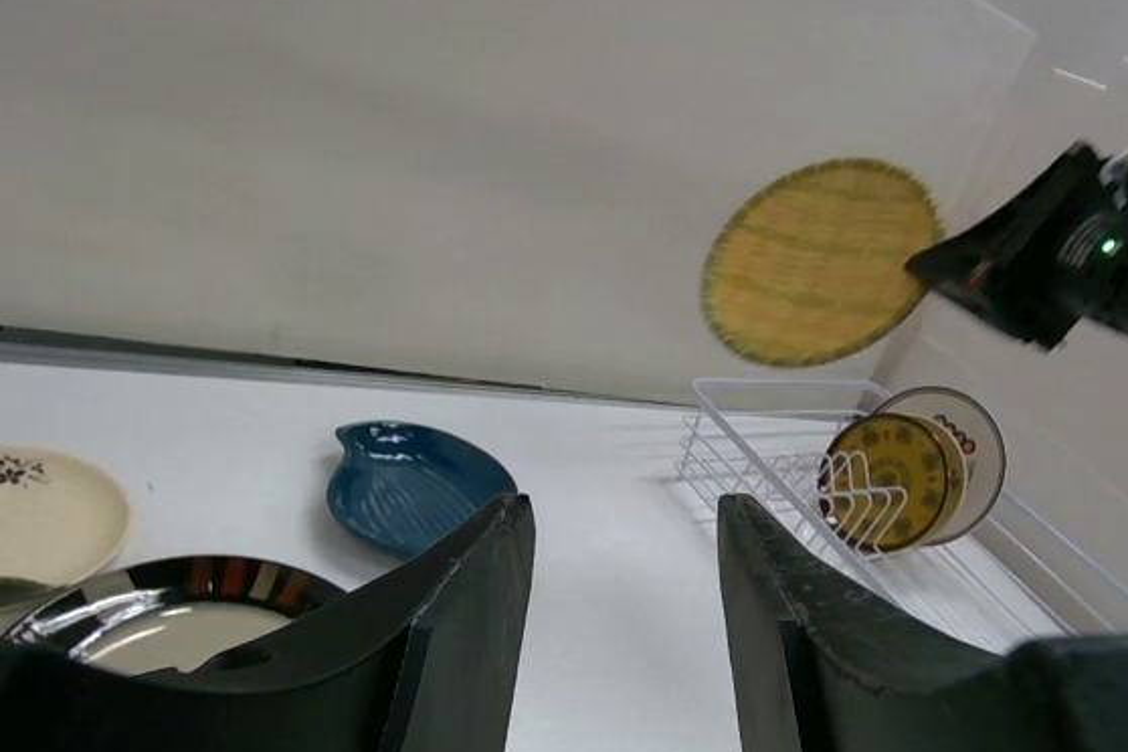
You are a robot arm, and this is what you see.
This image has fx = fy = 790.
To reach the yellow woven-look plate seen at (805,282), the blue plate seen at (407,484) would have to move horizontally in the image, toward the right.
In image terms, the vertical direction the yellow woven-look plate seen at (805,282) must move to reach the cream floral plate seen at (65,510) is down.
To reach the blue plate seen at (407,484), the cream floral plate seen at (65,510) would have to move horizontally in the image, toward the right.
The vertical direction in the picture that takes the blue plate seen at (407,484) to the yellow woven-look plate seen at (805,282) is up.
